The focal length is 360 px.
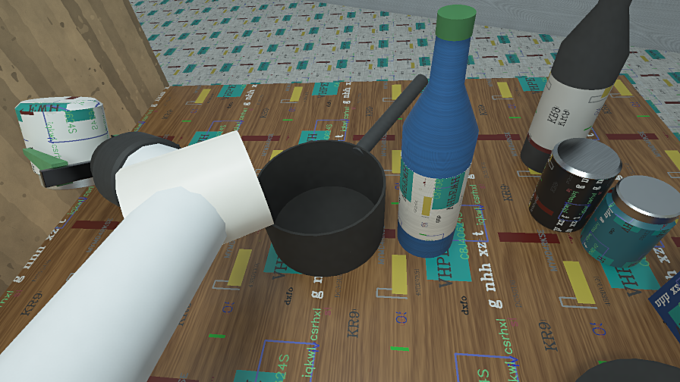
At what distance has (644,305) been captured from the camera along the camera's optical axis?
0.415 m

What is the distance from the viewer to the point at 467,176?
1.286ft

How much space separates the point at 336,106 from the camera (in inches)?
29.26

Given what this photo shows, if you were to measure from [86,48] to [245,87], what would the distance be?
298 millimetres

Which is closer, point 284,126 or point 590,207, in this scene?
point 590,207

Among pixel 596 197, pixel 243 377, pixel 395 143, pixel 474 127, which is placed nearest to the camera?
pixel 474 127

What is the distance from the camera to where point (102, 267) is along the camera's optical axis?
195mm

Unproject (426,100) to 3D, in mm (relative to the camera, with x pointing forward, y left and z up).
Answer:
(339, -81, 85)

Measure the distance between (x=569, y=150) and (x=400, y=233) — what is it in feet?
0.757

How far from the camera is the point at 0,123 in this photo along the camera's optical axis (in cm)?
49.3

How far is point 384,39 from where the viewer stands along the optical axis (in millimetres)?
2667

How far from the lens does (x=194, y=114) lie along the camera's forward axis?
2.521 feet

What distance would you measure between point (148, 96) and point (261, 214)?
675 millimetres

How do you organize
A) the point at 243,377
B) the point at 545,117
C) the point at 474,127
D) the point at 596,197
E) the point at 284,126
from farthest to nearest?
the point at 284,126, the point at 545,117, the point at 596,197, the point at 243,377, the point at 474,127

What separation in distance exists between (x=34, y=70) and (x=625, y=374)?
0.839 m

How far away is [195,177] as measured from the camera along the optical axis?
0.838ft

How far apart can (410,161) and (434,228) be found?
102 millimetres

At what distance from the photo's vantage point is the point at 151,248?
211mm

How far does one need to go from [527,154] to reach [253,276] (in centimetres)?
45.6

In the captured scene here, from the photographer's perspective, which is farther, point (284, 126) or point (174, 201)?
point (284, 126)

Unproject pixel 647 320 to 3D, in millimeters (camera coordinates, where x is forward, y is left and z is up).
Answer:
(404, -343, -145)

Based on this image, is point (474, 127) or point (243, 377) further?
point (243, 377)

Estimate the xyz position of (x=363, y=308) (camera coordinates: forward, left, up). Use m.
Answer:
(0.442, -0.029, -0.143)
